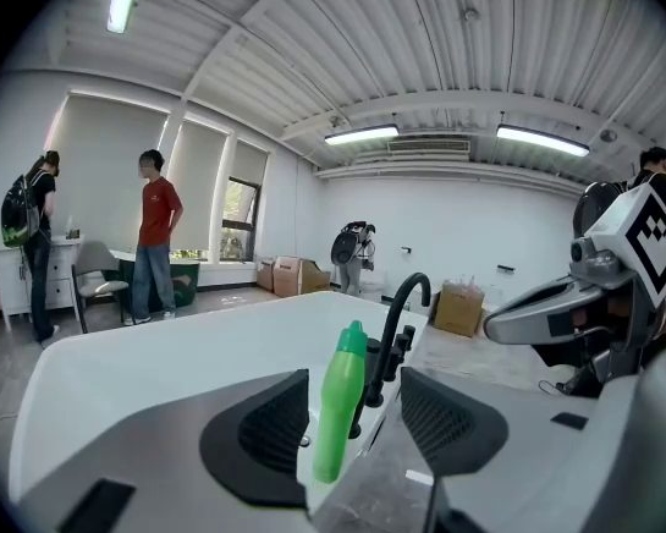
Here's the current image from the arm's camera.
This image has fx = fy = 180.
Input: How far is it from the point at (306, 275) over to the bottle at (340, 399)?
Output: Approx. 263.3 cm
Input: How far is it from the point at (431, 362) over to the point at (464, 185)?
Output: Approx. 297.6 cm
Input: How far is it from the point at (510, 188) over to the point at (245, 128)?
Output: Approx. 456.8 cm
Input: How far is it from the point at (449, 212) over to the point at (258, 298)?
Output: Approx. 345.6 cm
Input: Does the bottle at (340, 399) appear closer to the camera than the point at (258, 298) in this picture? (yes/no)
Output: Yes
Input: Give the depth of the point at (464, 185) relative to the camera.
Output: Approx. 262.5 cm
